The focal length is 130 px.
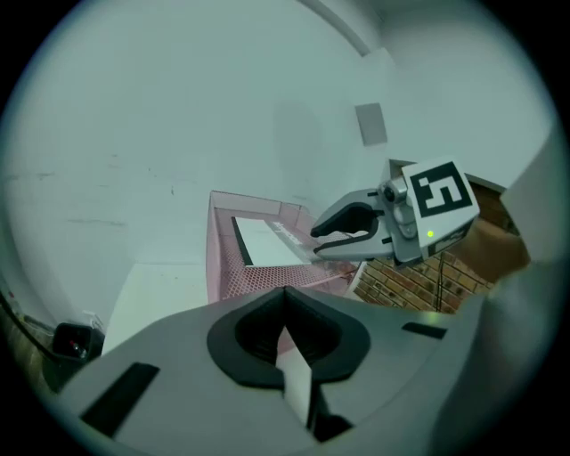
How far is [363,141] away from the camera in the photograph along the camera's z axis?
0.645m

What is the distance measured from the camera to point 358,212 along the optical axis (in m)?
0.183

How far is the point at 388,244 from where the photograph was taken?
0.137m

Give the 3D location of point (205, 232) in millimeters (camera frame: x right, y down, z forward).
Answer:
(-263, 21, 412)

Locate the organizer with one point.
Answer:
(228, 267)

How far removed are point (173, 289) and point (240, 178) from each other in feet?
1.419

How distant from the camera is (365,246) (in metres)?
0.147

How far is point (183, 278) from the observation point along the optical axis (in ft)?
1.301

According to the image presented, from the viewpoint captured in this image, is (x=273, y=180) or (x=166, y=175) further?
(x=273, y=180)

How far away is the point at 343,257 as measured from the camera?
6.35 inches

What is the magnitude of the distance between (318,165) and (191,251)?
60.6 cm

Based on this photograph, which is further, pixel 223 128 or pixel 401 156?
pixel 401 156

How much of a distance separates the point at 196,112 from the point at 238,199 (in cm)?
29.0

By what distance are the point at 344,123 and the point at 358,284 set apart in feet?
3.281

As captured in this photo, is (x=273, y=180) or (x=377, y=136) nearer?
(x=273, y=180)

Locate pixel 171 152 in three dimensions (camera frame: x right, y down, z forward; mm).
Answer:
(-313, -204, 281)

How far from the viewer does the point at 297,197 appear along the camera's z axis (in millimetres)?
553

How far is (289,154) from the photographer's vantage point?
1.526 ft
